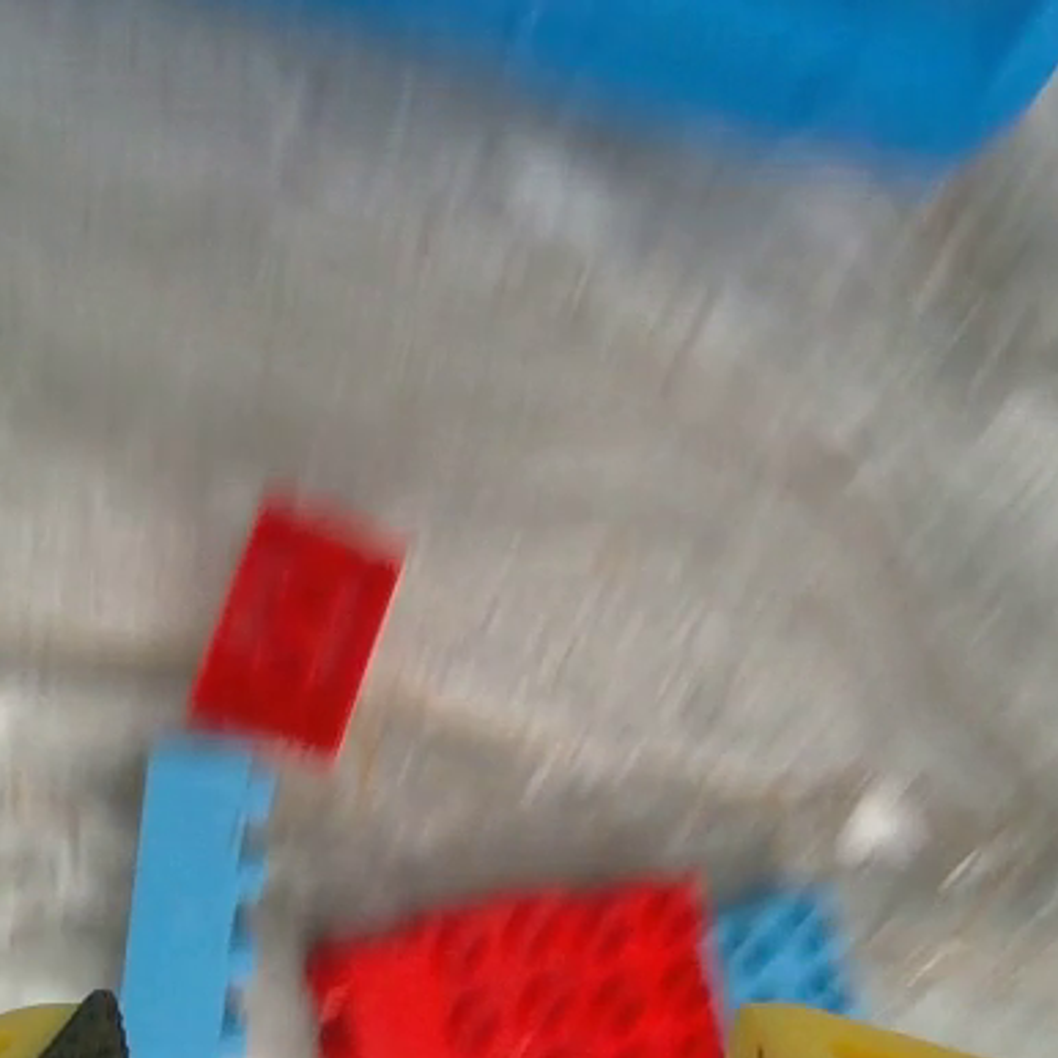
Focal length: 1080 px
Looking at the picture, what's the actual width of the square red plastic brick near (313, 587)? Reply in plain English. The square red plastic brick near (313, 587) measures 31 mm across.
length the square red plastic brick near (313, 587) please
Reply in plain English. The object referred to as the square red plastic brick near (313, 587) is roughly 47 mm long.
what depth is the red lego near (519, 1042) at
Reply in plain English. The z-distance from the camera to the red lego near (519, 1042) is 220 mm.
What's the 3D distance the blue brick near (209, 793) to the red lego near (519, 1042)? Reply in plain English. The estimated distance from the red lego near (519, 1042) to the blue brick near (209, 793) is 82 mm.
